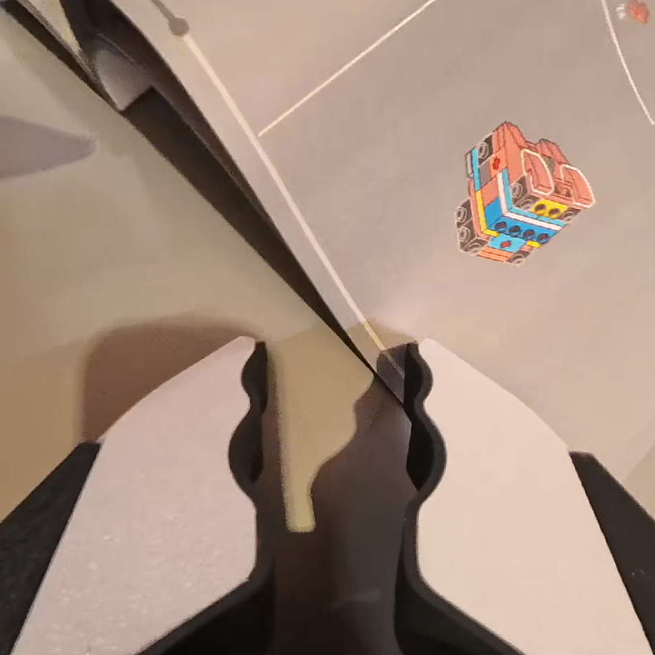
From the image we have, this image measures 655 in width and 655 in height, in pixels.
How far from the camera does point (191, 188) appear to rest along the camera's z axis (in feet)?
0.526

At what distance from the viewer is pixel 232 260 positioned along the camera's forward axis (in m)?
0.155

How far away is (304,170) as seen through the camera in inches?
4.80

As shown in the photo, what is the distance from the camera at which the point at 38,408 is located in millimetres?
142

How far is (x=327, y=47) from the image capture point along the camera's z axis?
0.117 m

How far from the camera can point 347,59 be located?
120mm

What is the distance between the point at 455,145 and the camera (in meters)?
0.138

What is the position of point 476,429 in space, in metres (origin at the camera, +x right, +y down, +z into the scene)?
(0.026, 0.018, 0.097)

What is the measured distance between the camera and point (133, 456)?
0.090 metres

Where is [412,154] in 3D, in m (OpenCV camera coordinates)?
(0.019, -0.038, 0.134)

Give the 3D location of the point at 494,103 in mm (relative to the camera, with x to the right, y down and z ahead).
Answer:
(40, -52, 141)

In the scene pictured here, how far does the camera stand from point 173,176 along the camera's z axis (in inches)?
6.33
